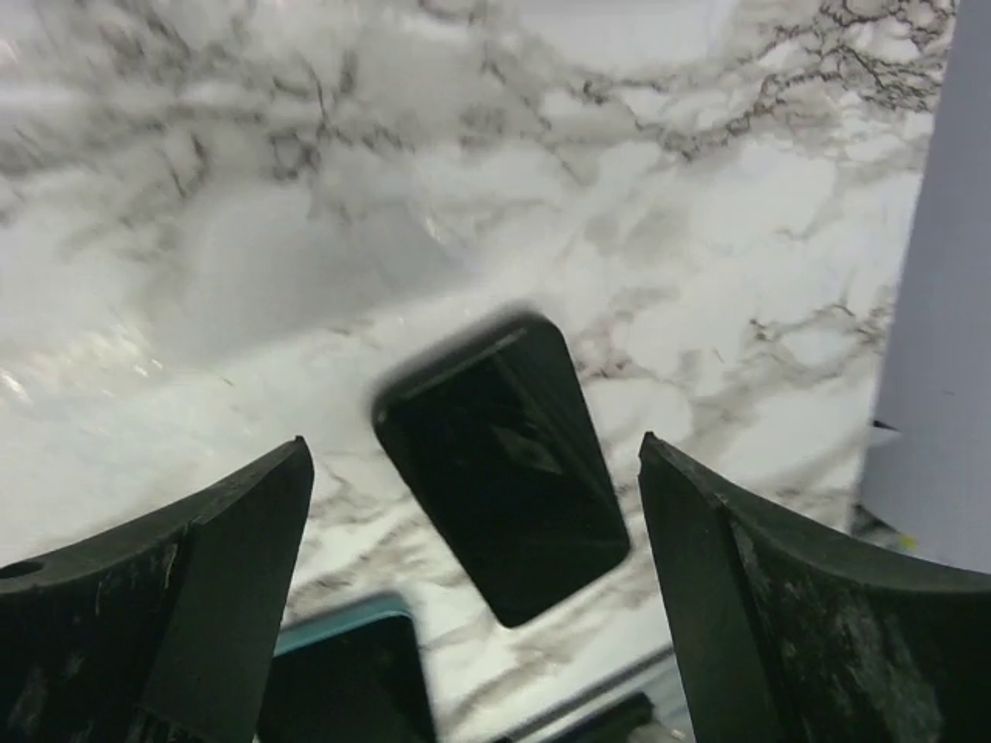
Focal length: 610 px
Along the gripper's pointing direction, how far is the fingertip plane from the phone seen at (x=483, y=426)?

Looks like 1.8 in.

